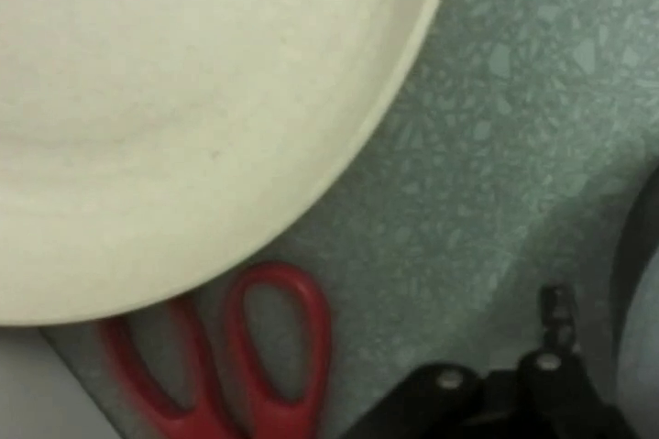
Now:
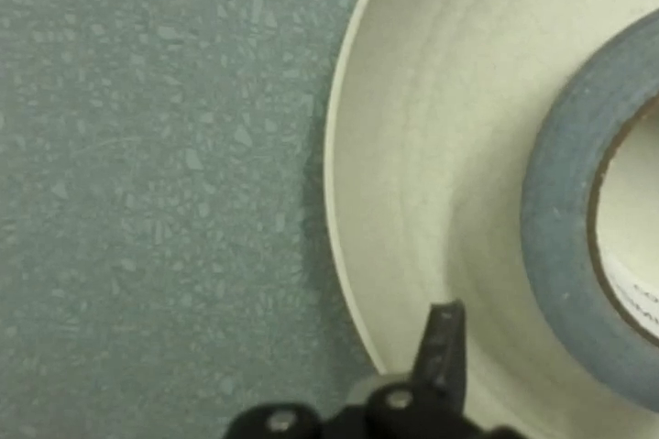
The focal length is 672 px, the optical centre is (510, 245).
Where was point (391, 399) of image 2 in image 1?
on the gripper
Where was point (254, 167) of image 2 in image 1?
out of view
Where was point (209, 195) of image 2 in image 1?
out of view
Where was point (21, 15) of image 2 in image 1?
out of view
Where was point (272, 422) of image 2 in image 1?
on the gripper
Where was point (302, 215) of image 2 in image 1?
out of view
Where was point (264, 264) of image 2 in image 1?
out of view
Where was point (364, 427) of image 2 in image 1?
on the gripper
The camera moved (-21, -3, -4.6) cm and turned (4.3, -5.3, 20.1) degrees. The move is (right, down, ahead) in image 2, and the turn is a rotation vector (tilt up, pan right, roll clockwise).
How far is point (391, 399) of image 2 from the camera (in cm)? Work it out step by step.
Match in image 1: it moves with the camera, so can't triangulate
Depth ≈ 11.5 cm
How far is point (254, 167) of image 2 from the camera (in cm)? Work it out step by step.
Match in image 1: out of view, so can't triangulate
Depth ≈ 24.4 cm
